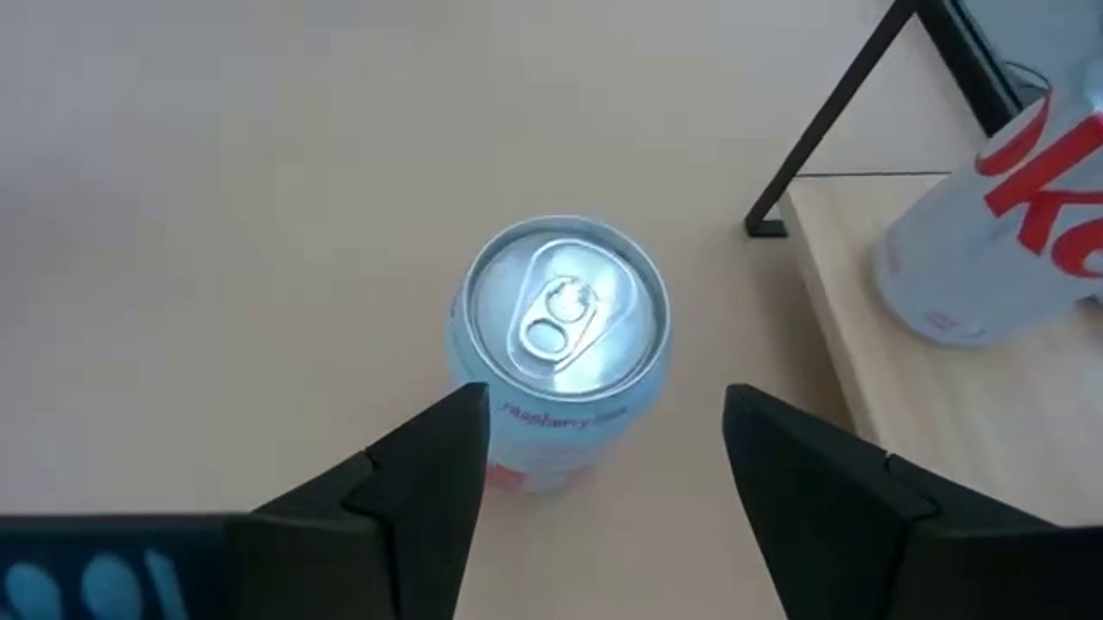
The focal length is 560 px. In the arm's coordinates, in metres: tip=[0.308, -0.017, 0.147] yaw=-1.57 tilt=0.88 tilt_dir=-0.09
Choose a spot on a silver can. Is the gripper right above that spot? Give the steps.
Silver can: pixel (560, 347)
Going straight down, the gripper lands at: (583, 465)
Offset right in the image ≈ -0.008 m
Offset up in the image ≈ 0.023 m
Image right, in the arm's axes = (cos(yaw), sin(yaw)) = (cos(-1.57), sin(-1.57)) = (0.001, -1.000)
Image up, in the arm's axes = (-sin(yaw), cos(yaw)) = (1.000, 0.001)
Move = offset right · image right + offset up · image up = -0.008 · (0.001, -1.000) + 0.023 · (1.000, 0.001) = (0.023, 0.008) m
Target = tip + move = (0.308, -0.017) + (0.023, 0.008) = (0.331, -0.009) m
Length of the move = √(0.023² + 0.008²) = 0.024 m
Lined up (within 0.02 m)? 0.024 ≥ 0.02, so no
